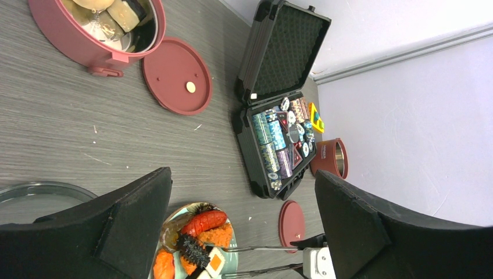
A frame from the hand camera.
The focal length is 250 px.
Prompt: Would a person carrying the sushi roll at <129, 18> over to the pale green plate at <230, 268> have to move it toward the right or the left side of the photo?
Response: right

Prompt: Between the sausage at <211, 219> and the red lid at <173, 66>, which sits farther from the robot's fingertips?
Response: the red lid

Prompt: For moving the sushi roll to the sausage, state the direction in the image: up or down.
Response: down

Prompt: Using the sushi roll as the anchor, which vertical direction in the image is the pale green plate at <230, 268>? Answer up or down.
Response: down

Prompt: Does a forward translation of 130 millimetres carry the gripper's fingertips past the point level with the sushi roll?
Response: nope

